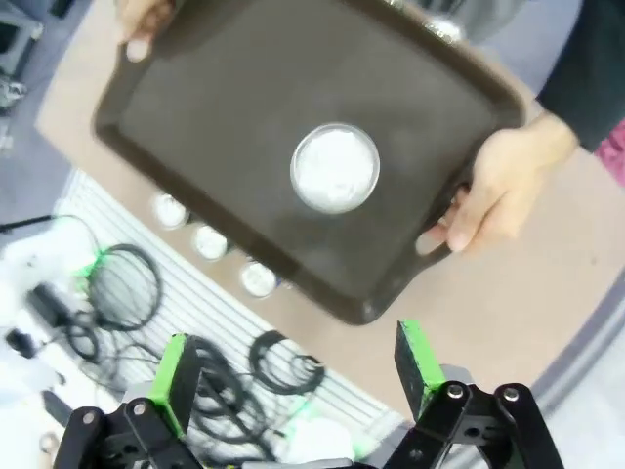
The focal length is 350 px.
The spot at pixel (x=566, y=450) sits 112.6 cm from the camera.
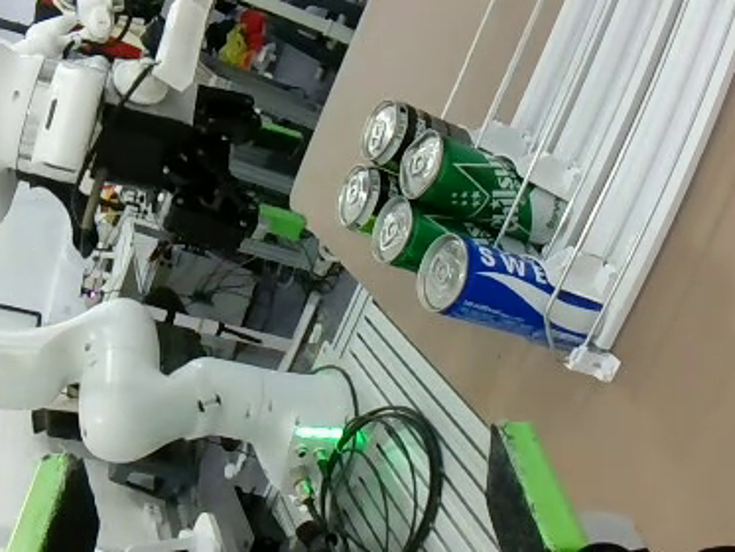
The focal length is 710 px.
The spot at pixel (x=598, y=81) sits 56.3 cm from the camera.
